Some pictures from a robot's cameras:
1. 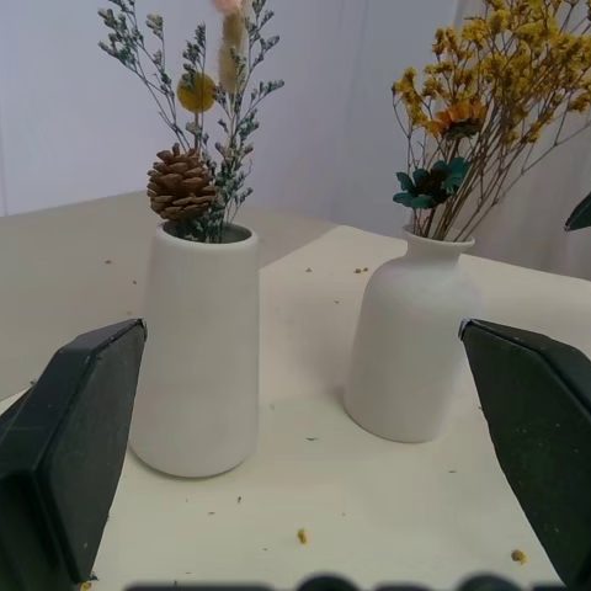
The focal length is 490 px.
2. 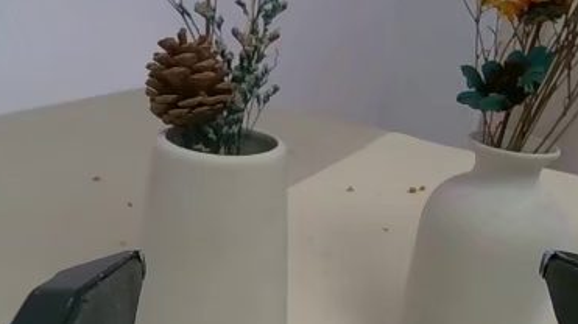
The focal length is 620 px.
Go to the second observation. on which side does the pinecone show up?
Left.

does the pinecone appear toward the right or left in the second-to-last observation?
Left.

